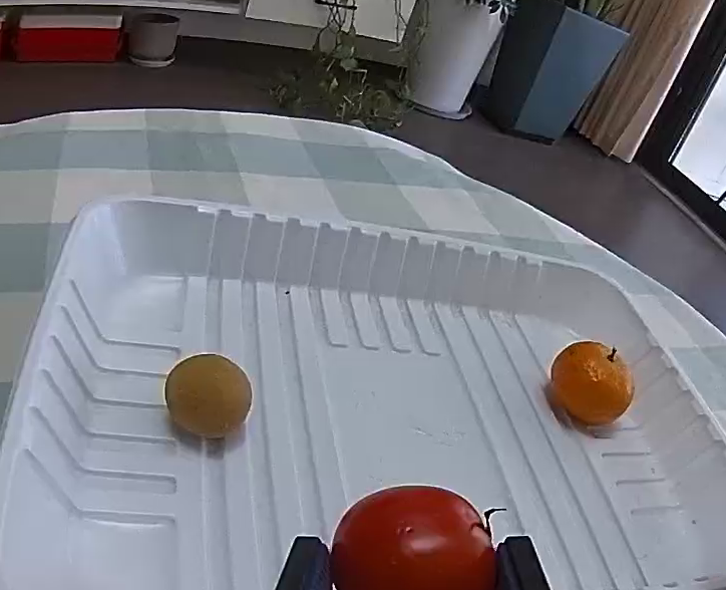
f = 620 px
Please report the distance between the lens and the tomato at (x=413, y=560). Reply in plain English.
Measured from the camera, the tomato at (x=413, y=560) is 11.0 centimeters away.
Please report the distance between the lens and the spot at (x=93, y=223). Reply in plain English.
Measured from the camera, the spot at (x=93, y=223) is 25.8 centimeters away.
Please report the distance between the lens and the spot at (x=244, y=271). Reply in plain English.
Measured from the camera, the spot at (x=244, y=271) is 29.8 centimeters away.
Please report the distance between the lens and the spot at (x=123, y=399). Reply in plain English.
Measured from the camera, the spot at (x=123, y=399) is 22.1 centimeters away.
